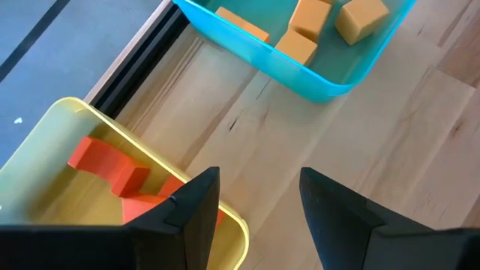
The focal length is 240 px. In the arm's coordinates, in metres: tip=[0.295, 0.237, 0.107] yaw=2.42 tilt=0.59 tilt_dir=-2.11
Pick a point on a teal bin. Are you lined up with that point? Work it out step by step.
Teal bin: pixel (340, 66)
Where the gripper would land: (269, 186)
Error right in the image ≈ 0.074 m
Error up in the image ≈ 0.114 m
Image right, in the arm's axes = (cos(yaw), sin(yaw)) = (cos(2.42), sin(2.42)) = (-0.751, 0.661)
Image up, in the arm's axes = (-sin(yaw), cos(yaw)) = (-0.661, -0.751)
Move = error right * image right + error up * image up = 0.074 * (-0.751, 0.661) + 0.114 * (-0.661, -0.751) = (-0.131, -0.037) m
Goal = tip + move = (0.295, 0.237) + (-0.131, -0.037) = (0.164, 0.200) m
Distance to move = sqrt((-0.131)^2 + (-0.037)^2) = 0.136 m
Lined up (within 0.02 m)? 0.136 >= 0.02, so no
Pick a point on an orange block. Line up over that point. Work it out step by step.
Orange block: pixel (97, 158)
Where the gripper would land: (269, 186)
Error right in the image ≈ -0.156 m
Error up in the image ≈ 0.026 m
Image right, in the arm's axes = (cos(yaw), sin(yaw)) = (cos(2.42), sin(2.42)) = (-0.751, 0.661)
Image up, in the arm's axes = (-sin(yaw), cos(yaw)) = (-0.661, -0.751)
Move = error right * image right + error up * image up = -0.156 * (-0.751, 0.661) + 0.026 * (-0.661, -0.751) = (0.100, -0.123) m
Goal = tip + move = (0.295, 0.237) + (0.100, -0.123) = (0.395, 0.114) m
Distance to move = sqrt(0.100^2 + (-0.123)^2) = 0.159 m
Lined up already (within 0.02 m)? 0.159 >= 0.02, so no
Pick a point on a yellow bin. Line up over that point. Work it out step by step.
Yellow bin: pixel (52, 194)
Where the gripper would land: (269, 186)
Error right in the image ≈ -0.217 m
Error up in the image ≈ -0.007 m
Image right, in the arm's axes = (cos(yaw), sin(yaw)) = (cos(2.42), sin(2.42)) = (-0.751, 0.661)
Image up, in the arm's axes = (-sin(yaw), cos(yaw)) = (-0.661, -0.751)
Move = error right * image right + error up * image up = -0.217 * (-0.751, 0.661) + (-0.007) * (-0.661, -0.751) = (0.168, -0.138) m
Goal = tip + move = (0.295, 0.237) + (0.168, -0.138) = (0.463, 0.099) m
Distance to move = sqrt(0.168^2 + (-0.138)^2) = 0.217 m
Lined up already (within 0.02 m)? 0.217 >= 0.02, so no
